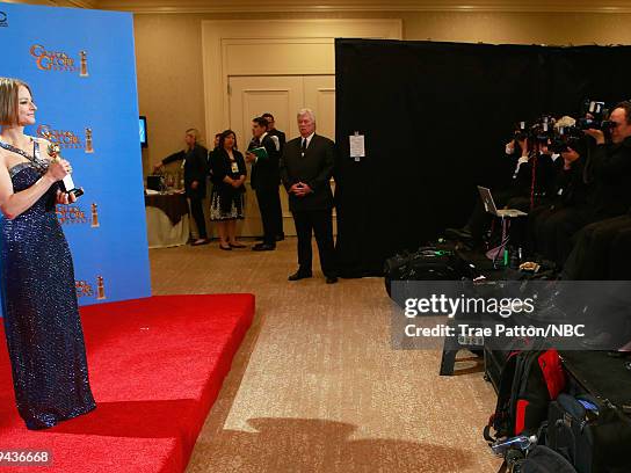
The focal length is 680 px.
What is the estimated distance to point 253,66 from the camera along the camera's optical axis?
8382 mm

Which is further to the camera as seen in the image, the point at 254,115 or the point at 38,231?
the point at 254,115

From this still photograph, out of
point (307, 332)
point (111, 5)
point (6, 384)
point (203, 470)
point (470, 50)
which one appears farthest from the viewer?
point (111, 5)

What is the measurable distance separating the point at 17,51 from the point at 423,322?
3.23 meters

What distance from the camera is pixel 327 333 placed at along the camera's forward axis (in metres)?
4.43

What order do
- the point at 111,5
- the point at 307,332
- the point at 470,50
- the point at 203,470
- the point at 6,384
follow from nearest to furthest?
the point at 203,470, the point at 6,384, the point at 307,332, the point at 470,50, the point at 111,5

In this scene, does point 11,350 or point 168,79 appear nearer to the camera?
point 11,350

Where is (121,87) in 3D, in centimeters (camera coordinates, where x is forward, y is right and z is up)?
(484, -138, 106)

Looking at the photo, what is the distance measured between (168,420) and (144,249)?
2.38m

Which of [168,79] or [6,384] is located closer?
[6,384]

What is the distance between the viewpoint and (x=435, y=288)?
4.71 meters

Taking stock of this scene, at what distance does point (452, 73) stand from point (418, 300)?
2.30 meters

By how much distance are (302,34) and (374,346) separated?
5252 mm

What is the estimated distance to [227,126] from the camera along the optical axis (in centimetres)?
848

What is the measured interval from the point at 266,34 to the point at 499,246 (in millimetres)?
4590

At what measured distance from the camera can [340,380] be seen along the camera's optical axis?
3.59m

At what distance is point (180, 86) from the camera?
27.8 feet

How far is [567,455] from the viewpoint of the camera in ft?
6.68

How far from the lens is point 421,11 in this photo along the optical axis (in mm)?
8276

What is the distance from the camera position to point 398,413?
3166 millimetres

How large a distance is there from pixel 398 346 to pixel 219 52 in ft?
17.7

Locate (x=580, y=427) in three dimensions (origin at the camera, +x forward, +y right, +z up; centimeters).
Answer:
(199, 78, -56)

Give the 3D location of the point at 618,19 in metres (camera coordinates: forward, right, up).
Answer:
(8.30, 3.75, 2.69)
